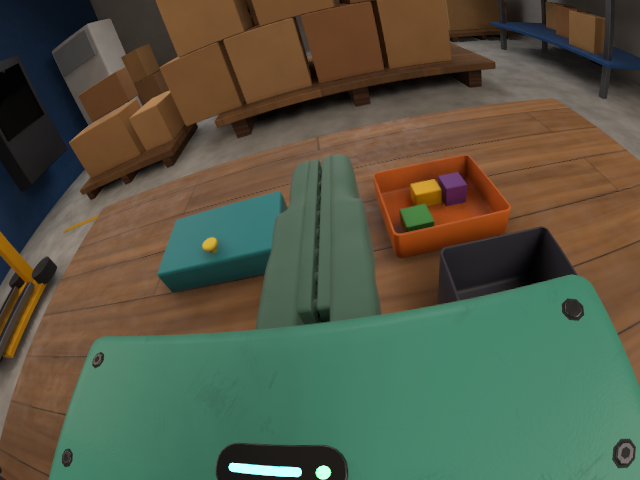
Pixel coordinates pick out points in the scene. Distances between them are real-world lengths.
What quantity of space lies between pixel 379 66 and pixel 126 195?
2.93m

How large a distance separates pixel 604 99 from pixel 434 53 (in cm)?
201.1

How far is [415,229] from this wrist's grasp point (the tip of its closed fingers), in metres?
0.33

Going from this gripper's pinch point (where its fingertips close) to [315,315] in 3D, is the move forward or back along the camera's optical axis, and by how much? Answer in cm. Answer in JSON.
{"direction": "back", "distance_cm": 6.9}

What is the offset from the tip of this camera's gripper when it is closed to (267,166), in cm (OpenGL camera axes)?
(-13.0, 14.0, -60.0)

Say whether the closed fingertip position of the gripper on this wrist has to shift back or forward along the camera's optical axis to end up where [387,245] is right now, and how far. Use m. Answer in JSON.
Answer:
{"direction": "forward", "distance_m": 0.326}

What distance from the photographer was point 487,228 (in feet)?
1.34

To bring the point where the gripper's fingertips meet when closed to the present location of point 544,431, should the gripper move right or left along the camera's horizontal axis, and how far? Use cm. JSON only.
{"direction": "right", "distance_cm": 2.5}

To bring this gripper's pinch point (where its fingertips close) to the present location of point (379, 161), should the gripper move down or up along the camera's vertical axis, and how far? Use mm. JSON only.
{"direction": "up", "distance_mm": 127}

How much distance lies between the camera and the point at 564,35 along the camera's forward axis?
2623mm

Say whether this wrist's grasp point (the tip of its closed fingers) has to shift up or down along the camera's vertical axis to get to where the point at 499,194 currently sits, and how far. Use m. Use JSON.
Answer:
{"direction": "up", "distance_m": 0.031}

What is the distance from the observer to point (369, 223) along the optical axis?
20.14 inches

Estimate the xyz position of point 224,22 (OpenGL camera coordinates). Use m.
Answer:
(-0.873, 1.988, -2.325)

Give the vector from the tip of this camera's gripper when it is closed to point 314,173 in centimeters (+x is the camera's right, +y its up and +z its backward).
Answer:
(-0.5, -1.3, 2.9)

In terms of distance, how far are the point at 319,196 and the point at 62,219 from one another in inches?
180.48

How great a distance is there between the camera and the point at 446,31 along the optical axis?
244.8 centimetres

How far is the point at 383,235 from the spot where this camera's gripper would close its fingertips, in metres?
0.36

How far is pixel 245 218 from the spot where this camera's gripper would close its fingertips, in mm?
396

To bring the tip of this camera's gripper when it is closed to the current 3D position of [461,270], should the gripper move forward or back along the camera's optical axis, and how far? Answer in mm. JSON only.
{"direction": "forward", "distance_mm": 206}

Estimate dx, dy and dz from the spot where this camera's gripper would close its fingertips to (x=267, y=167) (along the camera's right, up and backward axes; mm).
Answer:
(-129, 137, -597)
